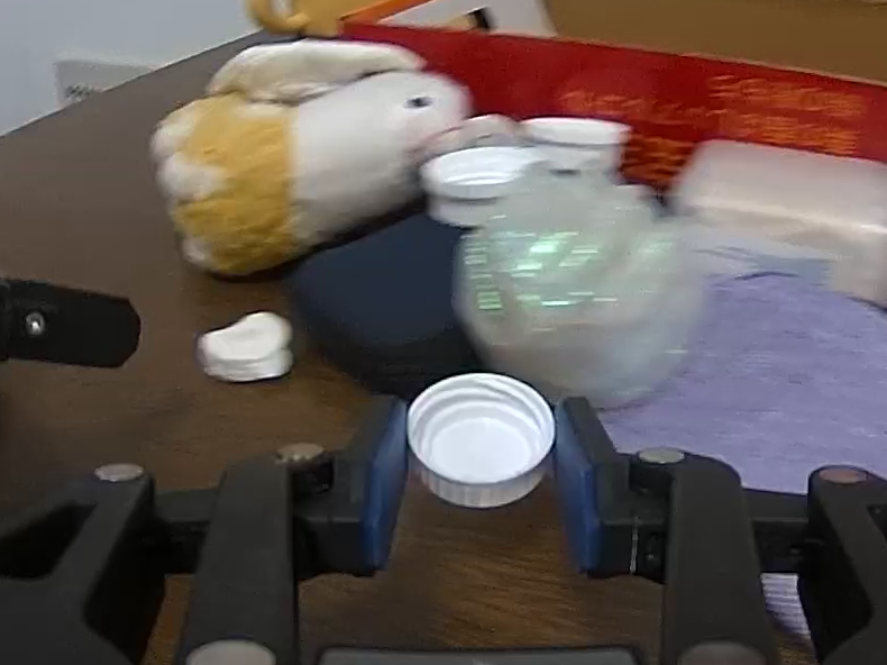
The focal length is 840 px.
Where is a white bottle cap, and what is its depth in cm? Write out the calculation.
Position in the image: (482, 456)
Edge pixels: (481, 373), (481, 509)
Span in the image = 509 - 373 = 136 px
Actual span: about 2.1 cm
Depth = focal length * actual span / span in the image = 840 * 2.1 / 136 = 13.0 cm
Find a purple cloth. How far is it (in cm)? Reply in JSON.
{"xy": [839, 400], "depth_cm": 20.4}
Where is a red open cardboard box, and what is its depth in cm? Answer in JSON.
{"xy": [704, 108], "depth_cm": 32.6}
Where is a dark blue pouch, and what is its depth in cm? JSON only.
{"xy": [384, 310], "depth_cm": 24.4}
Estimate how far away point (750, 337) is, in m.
0.229
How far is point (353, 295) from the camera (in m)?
0.251
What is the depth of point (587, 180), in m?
0.208
